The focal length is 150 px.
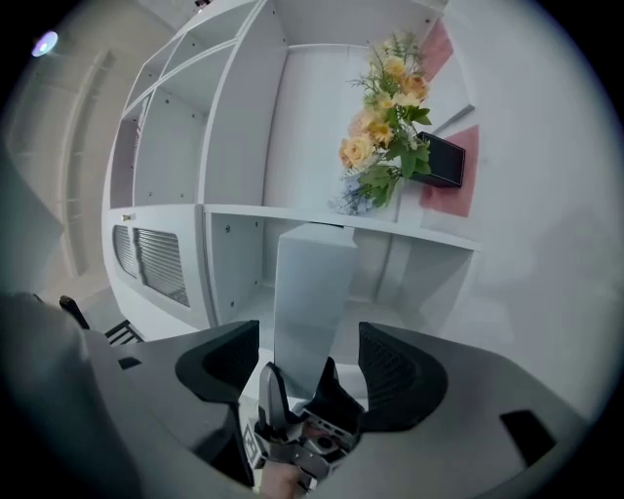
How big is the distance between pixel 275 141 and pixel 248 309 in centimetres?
52.7

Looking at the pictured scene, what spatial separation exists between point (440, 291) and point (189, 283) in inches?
22.16

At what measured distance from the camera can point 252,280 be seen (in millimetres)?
443

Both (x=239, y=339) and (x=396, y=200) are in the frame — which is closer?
(x=239, y=339)

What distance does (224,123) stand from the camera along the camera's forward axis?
22.0cm

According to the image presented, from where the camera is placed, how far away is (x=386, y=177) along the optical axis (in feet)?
0.973

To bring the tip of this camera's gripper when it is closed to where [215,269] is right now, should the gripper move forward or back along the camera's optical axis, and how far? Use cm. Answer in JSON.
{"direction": "forward", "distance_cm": 16.9}

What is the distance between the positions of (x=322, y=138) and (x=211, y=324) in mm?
594

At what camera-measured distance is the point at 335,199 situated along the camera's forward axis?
376 millimetres

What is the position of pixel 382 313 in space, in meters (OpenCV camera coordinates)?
(0.235, 0.207, 0.438)

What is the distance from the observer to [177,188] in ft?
1.359

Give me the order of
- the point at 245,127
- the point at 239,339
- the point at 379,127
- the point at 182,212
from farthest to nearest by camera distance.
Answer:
1. the point at 245,127
2. the point at 182,212
3. the point at 379,127
4. the point at 239,339

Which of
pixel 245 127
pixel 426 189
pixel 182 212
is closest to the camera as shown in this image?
pixel 182 212

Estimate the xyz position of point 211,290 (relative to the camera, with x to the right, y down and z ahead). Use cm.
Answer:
(-21.9, 8.8, 28.2)

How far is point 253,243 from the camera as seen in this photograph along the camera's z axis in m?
0.420

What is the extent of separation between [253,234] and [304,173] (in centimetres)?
24.1

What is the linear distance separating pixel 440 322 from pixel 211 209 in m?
0.525

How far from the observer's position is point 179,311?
0.998 feet

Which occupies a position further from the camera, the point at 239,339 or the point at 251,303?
the point at 251,303

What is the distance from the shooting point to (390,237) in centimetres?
44.2

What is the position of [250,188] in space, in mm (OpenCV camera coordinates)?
(-172, -176, 383)

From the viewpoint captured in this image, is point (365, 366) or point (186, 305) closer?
point (365, 366)

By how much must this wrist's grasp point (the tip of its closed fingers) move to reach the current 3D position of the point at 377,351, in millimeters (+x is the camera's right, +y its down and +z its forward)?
(42, 0, -42)

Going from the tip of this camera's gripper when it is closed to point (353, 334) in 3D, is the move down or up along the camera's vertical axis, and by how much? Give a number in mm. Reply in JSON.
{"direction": "down", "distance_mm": 160}

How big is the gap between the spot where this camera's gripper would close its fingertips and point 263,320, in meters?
0.304

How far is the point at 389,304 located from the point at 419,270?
18.5 cm

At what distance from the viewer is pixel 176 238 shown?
249mm
